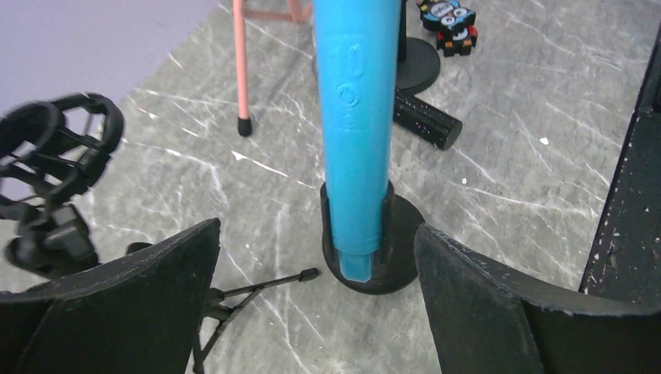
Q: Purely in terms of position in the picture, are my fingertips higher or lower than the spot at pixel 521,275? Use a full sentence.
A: The fingertips are higher in the picture.
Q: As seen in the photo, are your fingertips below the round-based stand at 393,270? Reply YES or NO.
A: NO.
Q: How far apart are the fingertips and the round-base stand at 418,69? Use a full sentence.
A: Right now, the round-base stand at 418,69 is 15.2 inches from the gripper tips.
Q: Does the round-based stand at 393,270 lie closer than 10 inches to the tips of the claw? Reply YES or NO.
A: YES
